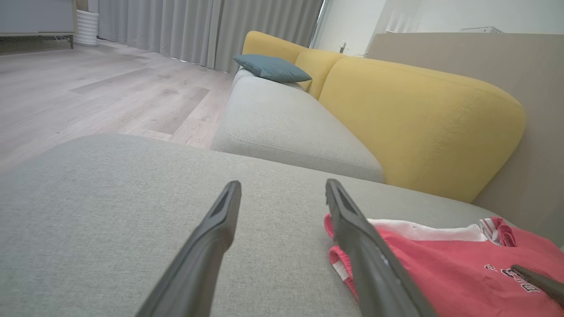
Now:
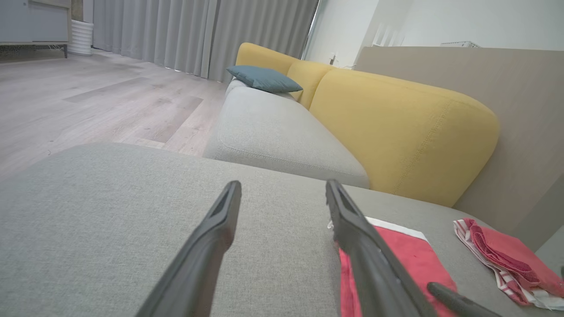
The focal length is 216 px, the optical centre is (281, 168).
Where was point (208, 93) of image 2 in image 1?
[215, 83]
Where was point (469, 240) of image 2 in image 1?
[496, 240]
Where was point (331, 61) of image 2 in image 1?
[341, 49]
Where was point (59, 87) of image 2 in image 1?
[65, 78]
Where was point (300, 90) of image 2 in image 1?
[309, 79]
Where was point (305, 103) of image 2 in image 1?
[314, 93]
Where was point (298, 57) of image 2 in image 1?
[307, 45]
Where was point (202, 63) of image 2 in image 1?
[208, 52]
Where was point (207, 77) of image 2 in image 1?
[213, 68]
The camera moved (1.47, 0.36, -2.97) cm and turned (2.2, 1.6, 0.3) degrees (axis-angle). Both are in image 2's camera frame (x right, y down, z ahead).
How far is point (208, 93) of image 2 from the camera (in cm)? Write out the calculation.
In image 1: (215, 83)
Lens distortion: small
Without the rotation = (215, 83) rotated by (-2.2, -1.6, -0.3) degrees = (209, 92)
Shift in x = 209 - 208 = 1 px, too small to triangulate
Depth by eye ≈ 260.7 cm
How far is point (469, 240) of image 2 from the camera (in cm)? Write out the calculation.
In image 1: (496, 240)
Lens distortion: too large to triangulate
Depth by eye ≈ 41.7 cm
